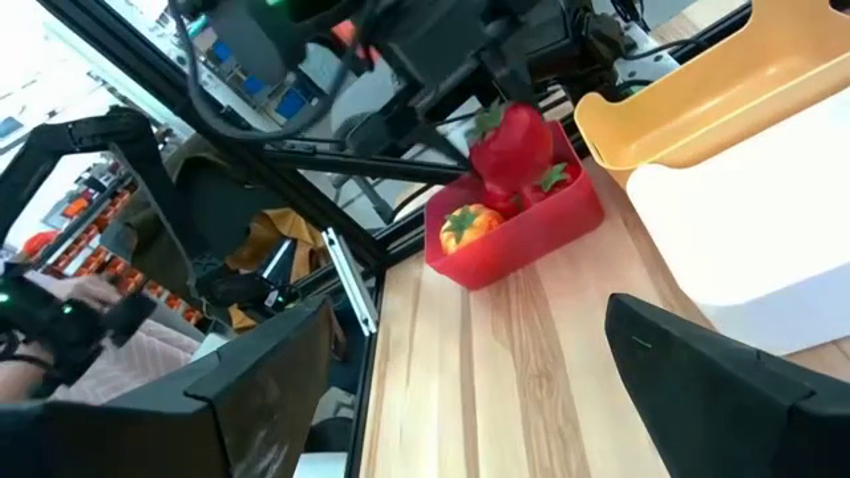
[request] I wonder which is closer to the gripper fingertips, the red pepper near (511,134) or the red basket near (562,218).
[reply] The red pepper
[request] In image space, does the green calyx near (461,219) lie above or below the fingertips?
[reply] Above
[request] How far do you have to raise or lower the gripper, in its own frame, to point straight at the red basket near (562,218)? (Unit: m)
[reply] 0.069 metres down
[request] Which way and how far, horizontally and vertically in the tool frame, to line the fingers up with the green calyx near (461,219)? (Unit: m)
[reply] 0.023 metres right, then 0.087 metres down
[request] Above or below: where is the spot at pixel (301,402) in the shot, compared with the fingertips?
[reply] Below
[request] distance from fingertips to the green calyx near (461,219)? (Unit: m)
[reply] 0.366 metres
